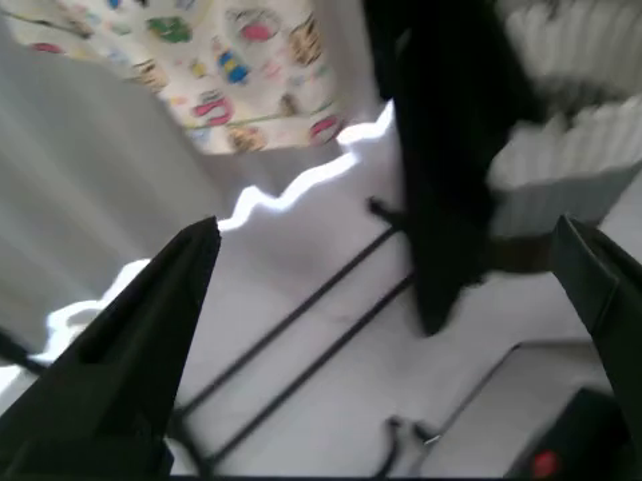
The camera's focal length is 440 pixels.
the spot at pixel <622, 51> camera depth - 30.9 in
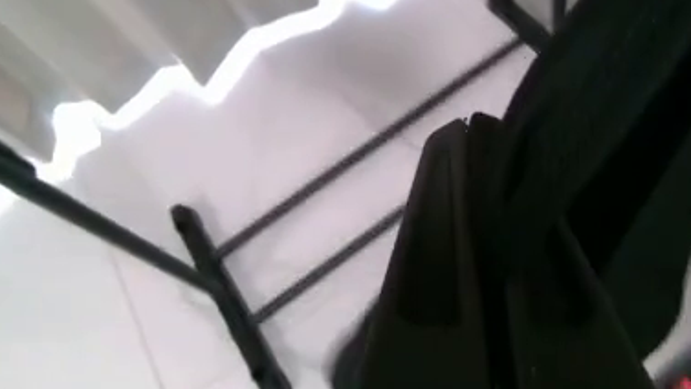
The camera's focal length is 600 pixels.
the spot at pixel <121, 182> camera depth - 46.5 in
